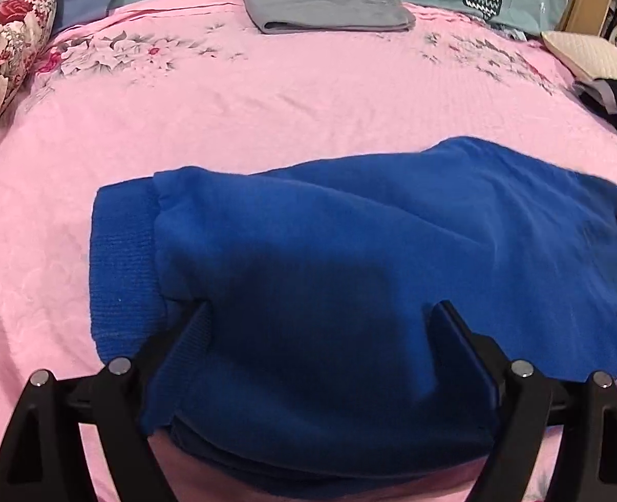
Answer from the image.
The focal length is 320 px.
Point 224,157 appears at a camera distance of 0.202 meters.
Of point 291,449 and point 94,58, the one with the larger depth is point 94,58.
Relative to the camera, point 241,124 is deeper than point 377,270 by 0.107 meters.
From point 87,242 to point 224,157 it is 0.107 meters.
